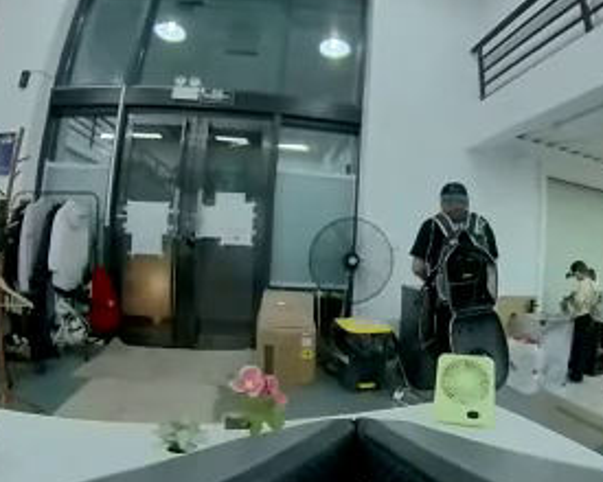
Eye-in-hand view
Query: how far between pixel (x=139, y=198) and pixel (x=183, y=268)
Options: 0.41 meters | 0.93 meters | 0.61 meters | 1.40 meters
Result: 0.93 meters
Query: how far between pixel (x=69, y=323) and pixel (x=51, y=213)
Options: 1.08 meters | 2.27 meters
Result: 1.08 meters
Query: how far between pixel (x=242, y=14) and pixel (x=211, y=345)
Options: 4.04 meters | 2.37 meters
Result: 4.04 meters
Query: How far is pixel (x=242, y=14) from where the picture was taken?
Options: 1.90 meters | 3.82 meters
Result: 3.82 meters
Query: distance camera pixel (x=314, y=266)
Options: 7.67 meters | 34.81 meters | 3.60 meters | 16.34 meters
Result: 3.60 meters
Query: From the camera's viewpoint, is pixel (x=51, y=213) closer in than pixel (x=183, y=268)?
Options: Yes | No
Result: Yes
